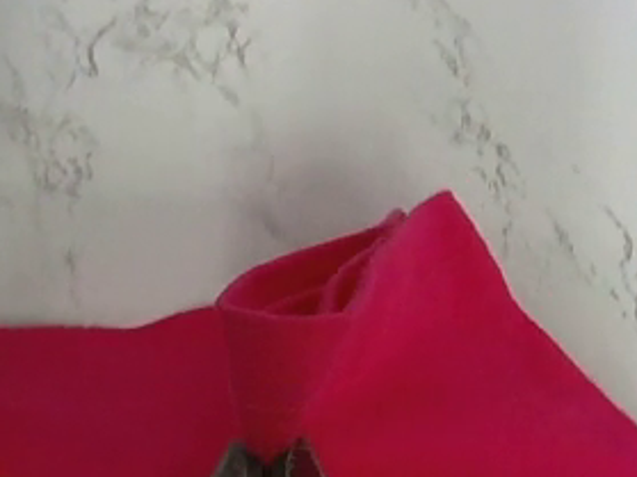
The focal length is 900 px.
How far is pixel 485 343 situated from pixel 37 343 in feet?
0.348

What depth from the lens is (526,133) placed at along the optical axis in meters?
0.232

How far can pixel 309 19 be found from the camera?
229mm

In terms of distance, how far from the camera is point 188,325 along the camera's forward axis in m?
0.214

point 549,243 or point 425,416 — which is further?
point 549,243

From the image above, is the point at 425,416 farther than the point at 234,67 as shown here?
No

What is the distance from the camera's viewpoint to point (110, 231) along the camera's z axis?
0.713 feet

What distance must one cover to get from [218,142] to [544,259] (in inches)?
3.40

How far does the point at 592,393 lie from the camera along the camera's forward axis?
0.716 ft

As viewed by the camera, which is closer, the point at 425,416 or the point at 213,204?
the point at 425,416

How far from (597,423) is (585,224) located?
50 mm

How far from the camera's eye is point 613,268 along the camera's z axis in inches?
9.08

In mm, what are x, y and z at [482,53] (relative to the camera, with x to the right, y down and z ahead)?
(41, -46, 233)

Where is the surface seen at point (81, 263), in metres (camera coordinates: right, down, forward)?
(-0.058, 0.006, 0.216)

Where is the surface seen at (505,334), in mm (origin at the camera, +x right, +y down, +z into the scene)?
(45, 23, 216)

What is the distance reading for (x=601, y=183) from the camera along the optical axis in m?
0.233

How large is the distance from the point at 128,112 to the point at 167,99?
1.0 cm

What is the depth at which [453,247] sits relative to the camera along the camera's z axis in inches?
8.56

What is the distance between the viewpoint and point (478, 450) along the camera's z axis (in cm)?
20.2

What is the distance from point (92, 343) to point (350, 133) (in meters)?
0.081

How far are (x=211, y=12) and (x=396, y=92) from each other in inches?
1.95
